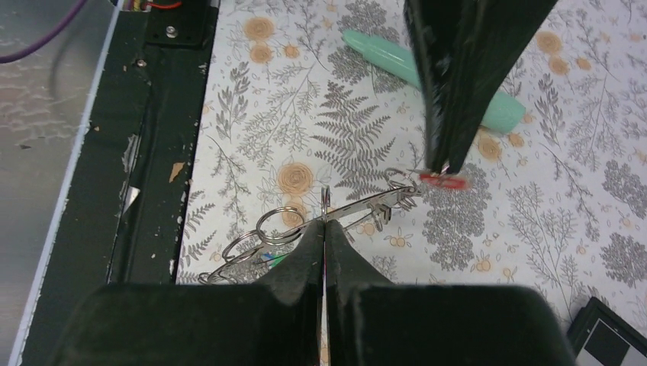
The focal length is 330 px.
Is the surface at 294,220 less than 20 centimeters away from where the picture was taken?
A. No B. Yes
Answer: A.
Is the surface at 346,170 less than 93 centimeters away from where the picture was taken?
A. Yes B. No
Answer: A.
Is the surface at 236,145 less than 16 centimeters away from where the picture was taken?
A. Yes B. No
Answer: B.
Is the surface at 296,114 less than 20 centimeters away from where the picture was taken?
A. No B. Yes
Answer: A.
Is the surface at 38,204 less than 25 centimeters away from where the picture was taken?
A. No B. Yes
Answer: A.
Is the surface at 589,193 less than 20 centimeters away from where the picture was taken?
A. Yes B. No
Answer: B.
